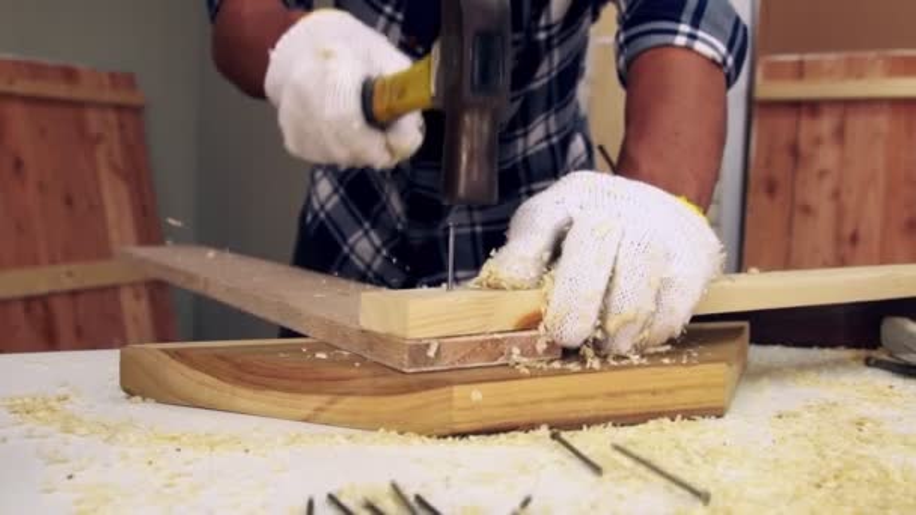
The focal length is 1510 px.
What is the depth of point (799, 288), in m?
1.207
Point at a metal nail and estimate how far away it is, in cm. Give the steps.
Location: (665, 475)
Edges: (610, 444), (708, 499)
Size in pixels = √((708 − 610)² + (499 − 444)²) = 112 px
Actual size ≈ 6.6 cm
Distance = focal length × actual size / size in pixels = 1510 × 6.6 / 112 = 89.0 cm
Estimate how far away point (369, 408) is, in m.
1.017
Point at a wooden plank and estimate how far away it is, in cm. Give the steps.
Location: (437, 392)
Edges: (121, 383), (731, 387)
Size in pixels = √((731 − 121)² + (387 − 383)²) = 610 px
Actual size ≈ 42.1 cm
Distance = focal length × actual size / size in pixels = 1510 × 42.1 / 610 = 104.2 cm
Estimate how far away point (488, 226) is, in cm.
146.0
